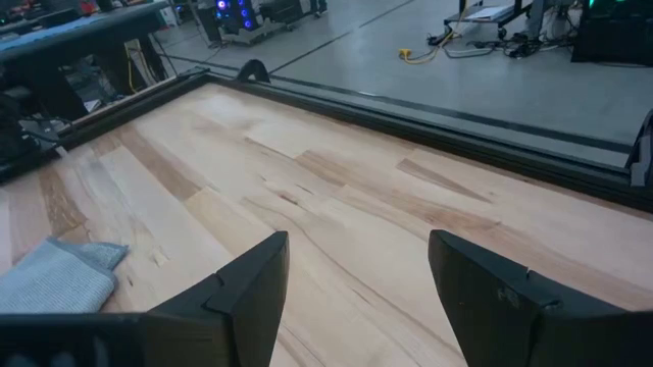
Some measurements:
The lateral offset of the grey cloth at x=62, y=280 from the gripper fingertips is 261mm left.
Distance from the claw tips to the black frame rail at x=617, y=184 is estimated at 256mm.
The along-axis distance from the fingertips to the grey cloth at x=62, y=280 works out to 161mm.
